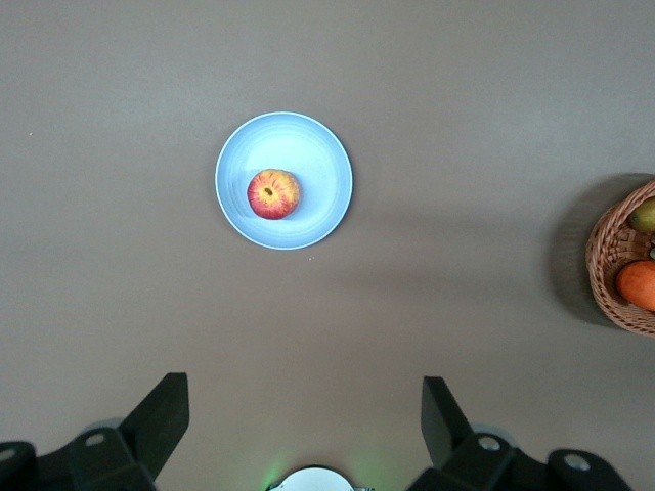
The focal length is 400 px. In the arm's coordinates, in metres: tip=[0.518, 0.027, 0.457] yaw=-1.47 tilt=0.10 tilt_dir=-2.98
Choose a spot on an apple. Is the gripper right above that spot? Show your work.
Apple: pixel (273, 189)
Spot straight below the gripper: (321, 236)
Error right in the image ≈ -0.063 m
Error up in the image ≈ 0.073 m
Image right, in the arm's axes = (cos(yaw), sin(yaw)) = (cos(-1.47), sin(-1.47)) = (0.101, -0.995)
Image up, in the arm's axes = (-sin(yaw), cos(yaw)) = (0.995, 0.101)
Move = error right × image right + error up × image up = -0.063 × (0.101, -0.995) + 0.073 × (0.995, 0.101) = (0.066, 0.070) m
New position = tip + move = (0.518, 0.027) + (0.066, 0.070) = (0.584, 0.097) m
Length of the move = √(0.066² + 0.070²) = 0.096 m
Lined up (within 0.02 m)? 0.096 ≥ 0.02, so no
